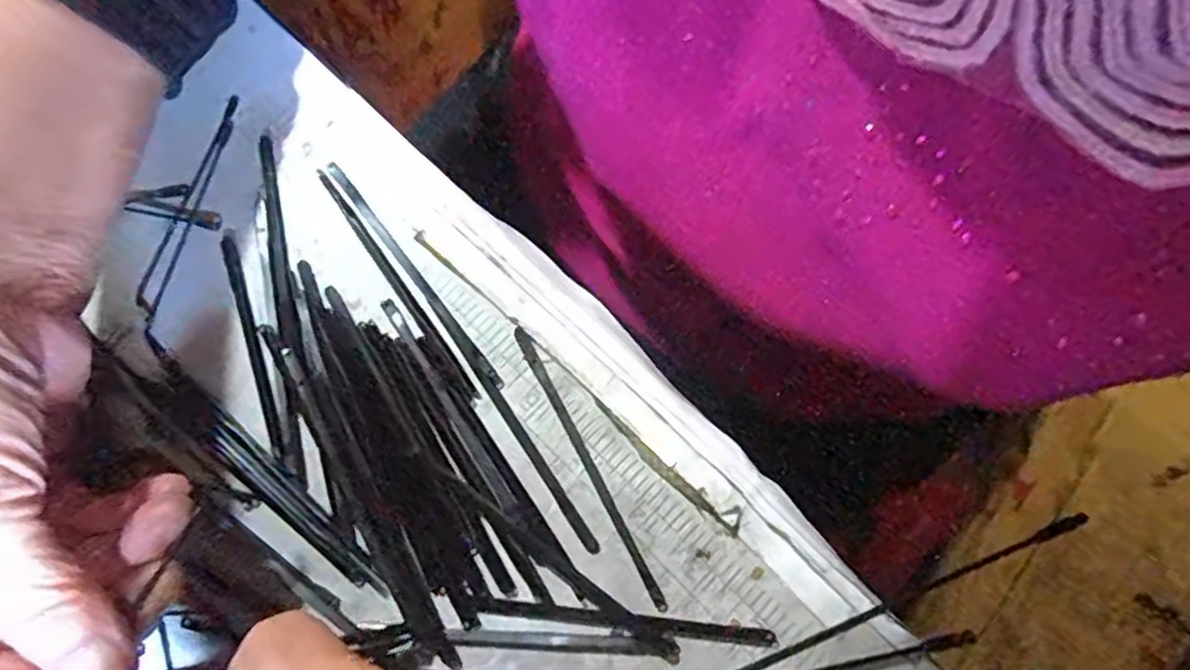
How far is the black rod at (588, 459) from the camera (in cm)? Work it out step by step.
Edge pixels: (516, 325), (664, 612)
Real span ≈ 10.5 cm
Apparent span = √((664 - 516)² + (612 - 325)²) = 323 px
Focal length ≈ 730 px
Depth = focal length × real span / apparent span = 730 × 10.5 / 323 = 23.7 cm
